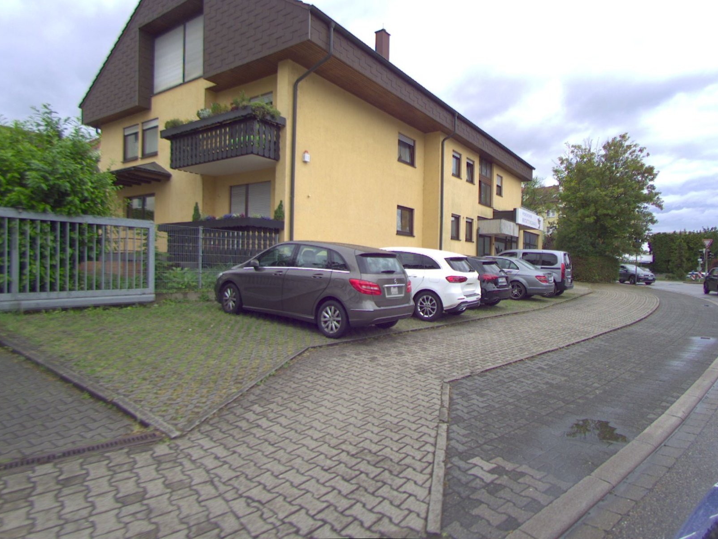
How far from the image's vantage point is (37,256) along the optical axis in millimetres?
7878

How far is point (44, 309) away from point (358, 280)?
533 centimetres

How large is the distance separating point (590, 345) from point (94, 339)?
796 centimetres

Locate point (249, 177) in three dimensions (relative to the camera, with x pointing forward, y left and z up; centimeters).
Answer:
(1434, 351, 283)

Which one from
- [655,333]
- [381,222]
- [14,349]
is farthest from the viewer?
[381,222]

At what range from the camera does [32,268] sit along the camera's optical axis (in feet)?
25.7

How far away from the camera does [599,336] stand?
874 cm

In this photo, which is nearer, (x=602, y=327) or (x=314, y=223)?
(x=602, y=327)

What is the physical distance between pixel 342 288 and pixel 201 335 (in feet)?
7.44

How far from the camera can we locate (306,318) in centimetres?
784

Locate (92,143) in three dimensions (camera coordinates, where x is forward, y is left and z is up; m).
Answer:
(8.52, 5.02, 2.29)

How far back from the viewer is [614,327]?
983 centimetres

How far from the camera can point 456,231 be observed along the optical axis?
20707 mm

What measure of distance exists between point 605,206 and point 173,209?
27.2 meters

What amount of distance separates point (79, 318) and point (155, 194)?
10.4 meters

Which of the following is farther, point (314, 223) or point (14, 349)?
point (314, 223)

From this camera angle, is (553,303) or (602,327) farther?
(553,303)

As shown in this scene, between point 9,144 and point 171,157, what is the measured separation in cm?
650

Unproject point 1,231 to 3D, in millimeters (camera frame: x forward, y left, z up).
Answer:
(7562, 5943, 608)

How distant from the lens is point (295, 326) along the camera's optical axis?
8.18 metres

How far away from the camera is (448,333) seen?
845 centimetres

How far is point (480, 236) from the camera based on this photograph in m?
22.2

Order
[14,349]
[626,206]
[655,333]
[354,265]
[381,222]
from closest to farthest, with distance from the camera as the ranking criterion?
[14,349] → [354,265] → [655,333] → [381,222] → [626,206]
